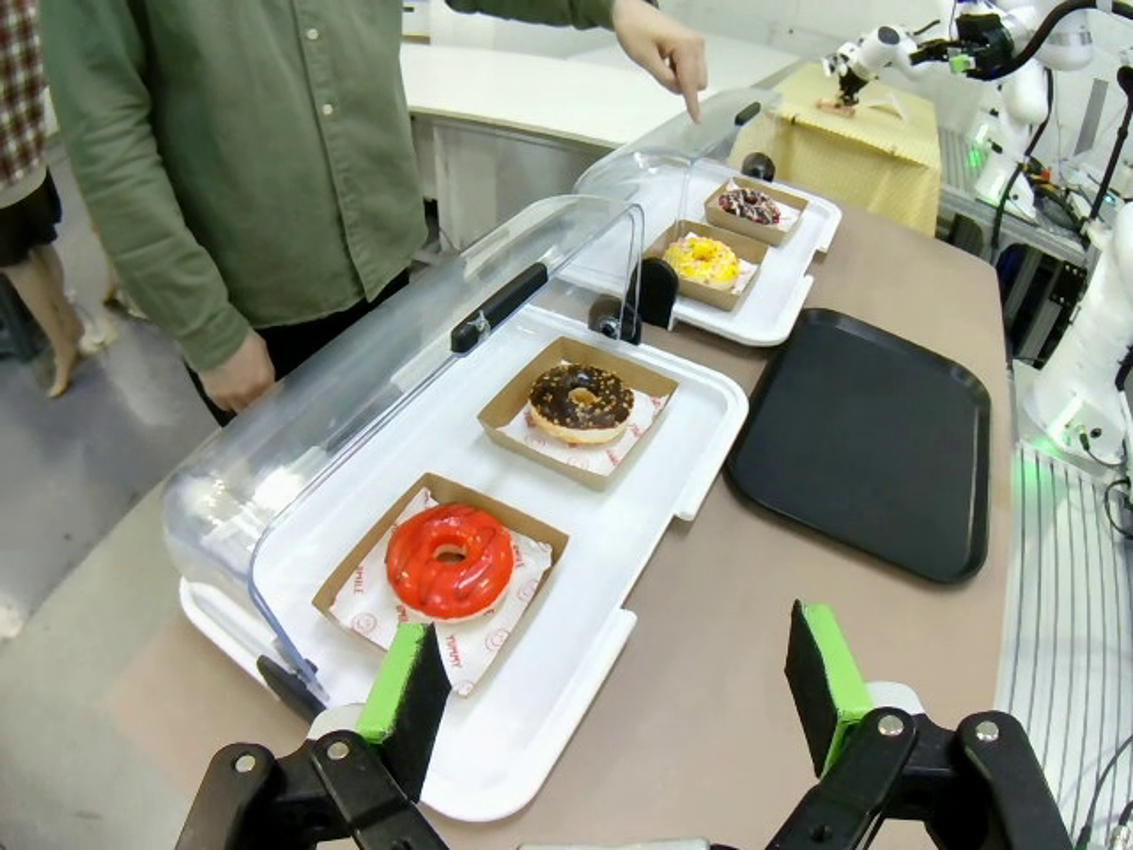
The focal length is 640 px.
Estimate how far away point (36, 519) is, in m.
1.512
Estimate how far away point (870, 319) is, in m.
0.755
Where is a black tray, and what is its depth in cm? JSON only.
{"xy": [863, 438], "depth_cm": 59.9}
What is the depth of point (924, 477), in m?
0.566
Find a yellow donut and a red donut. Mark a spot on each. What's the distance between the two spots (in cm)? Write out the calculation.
Yellow donut: at (705, 261), depth ≈ 76.2 cm
Red donut: at (457, 585), depth ≈ 42.2 cm
Offset across the image ≈ 40.0 cm
Depth offset = 76.2 - 42.2 = 34.0 cm
Distance = sqrt(offset across the image^2 + depth offset^2) = sqrt(40.0^2 + 34.0^2) = 52.5 cm
